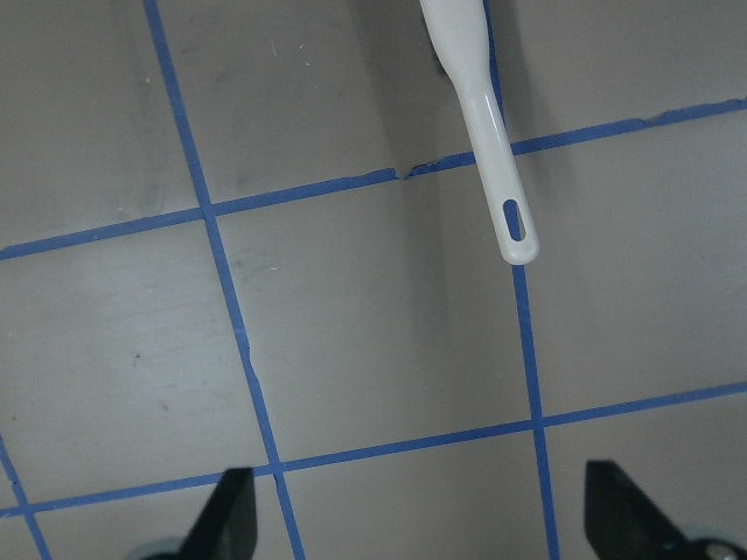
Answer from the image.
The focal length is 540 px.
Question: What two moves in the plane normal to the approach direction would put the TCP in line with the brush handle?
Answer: 39 mm right and 200 mm up, roughly.

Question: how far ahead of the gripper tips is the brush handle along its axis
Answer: About 208 mm along the axis.

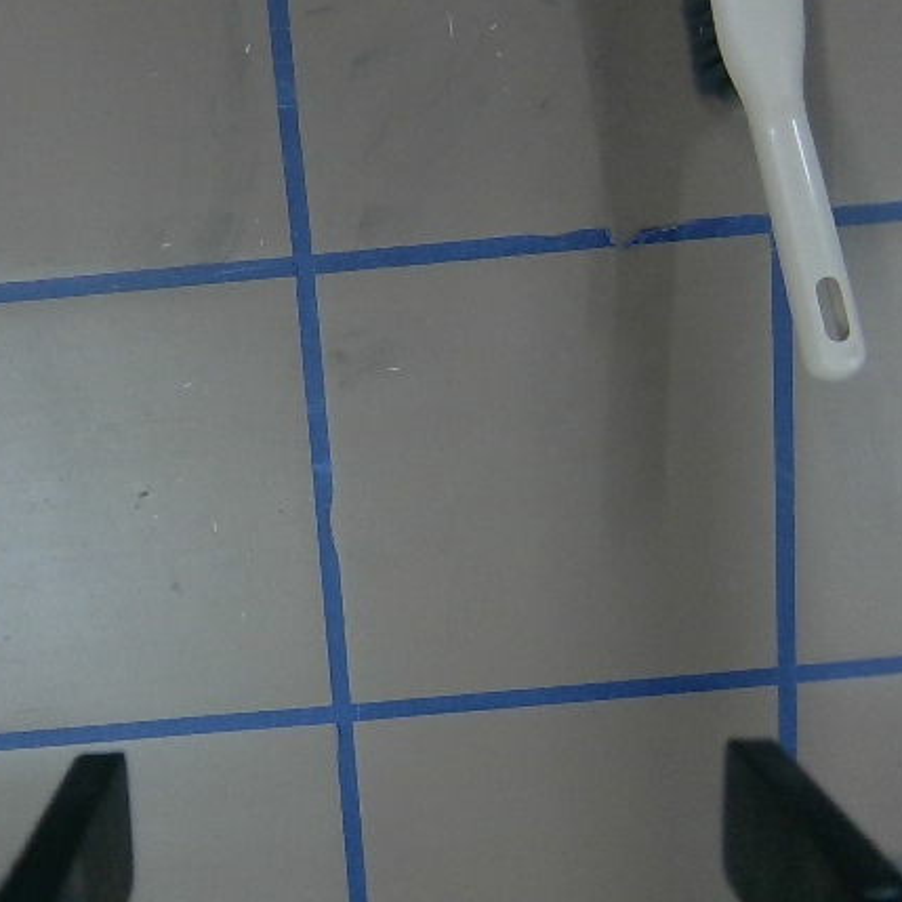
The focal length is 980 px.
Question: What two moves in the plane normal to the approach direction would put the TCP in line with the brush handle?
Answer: 187 mm right and 81 mm up, roughly.

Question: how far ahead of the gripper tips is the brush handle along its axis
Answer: About 265 mm along the axis.

